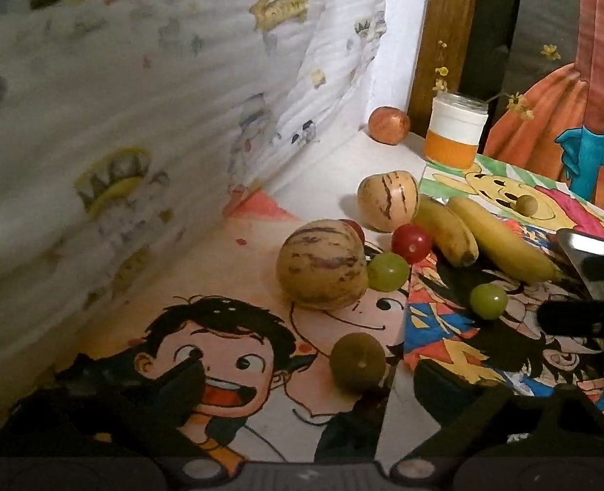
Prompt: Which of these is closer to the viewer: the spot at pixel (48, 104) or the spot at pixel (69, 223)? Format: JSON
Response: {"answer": "spot at pixel (48, 104)"}

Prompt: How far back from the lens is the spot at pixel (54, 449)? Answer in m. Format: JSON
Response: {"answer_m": 0.05}

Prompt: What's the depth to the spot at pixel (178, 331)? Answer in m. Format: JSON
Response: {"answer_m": 0.18}

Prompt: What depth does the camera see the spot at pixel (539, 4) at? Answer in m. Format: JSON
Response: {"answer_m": 0.53}

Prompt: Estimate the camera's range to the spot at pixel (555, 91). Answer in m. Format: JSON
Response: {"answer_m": 0.61}

